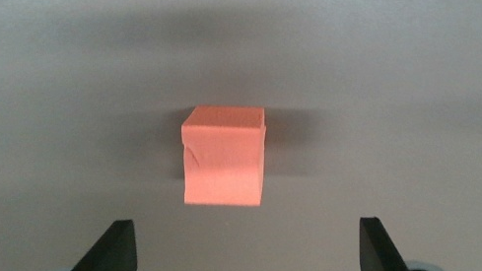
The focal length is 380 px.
Input: Would you say the orange block at <224, 137> is less than 30 centimetres from the gripper's fingertips?
Output: yes
